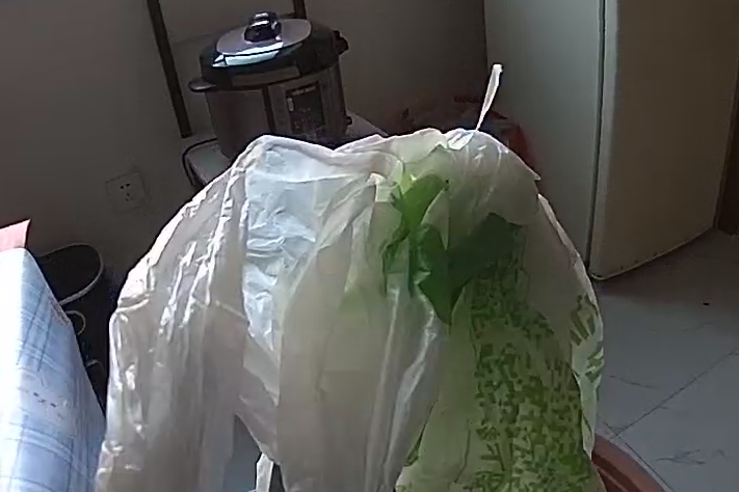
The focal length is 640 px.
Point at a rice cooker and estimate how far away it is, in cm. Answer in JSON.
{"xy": [270, 75], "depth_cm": 109.3}
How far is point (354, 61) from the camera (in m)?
1.560
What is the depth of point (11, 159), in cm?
133.2
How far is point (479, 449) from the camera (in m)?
0.133
